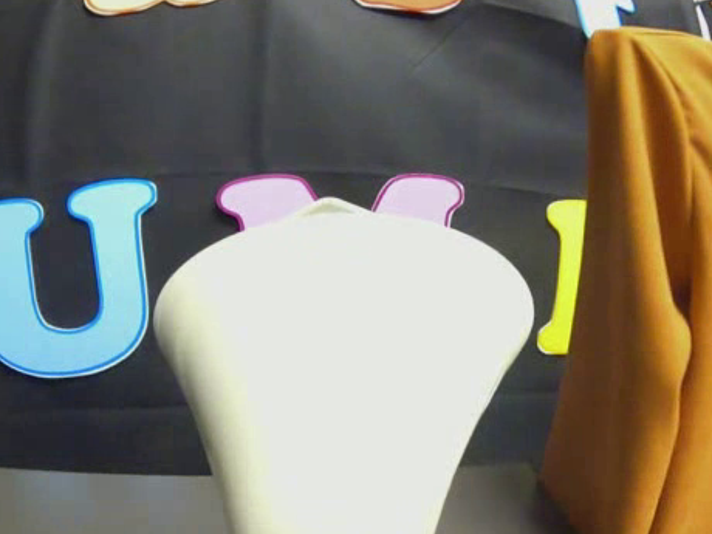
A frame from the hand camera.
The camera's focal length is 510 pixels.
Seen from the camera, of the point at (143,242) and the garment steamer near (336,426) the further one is the point at (143,242).
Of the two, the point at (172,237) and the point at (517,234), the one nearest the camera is the point at (172,237).
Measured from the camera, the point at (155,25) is 683 mm away.
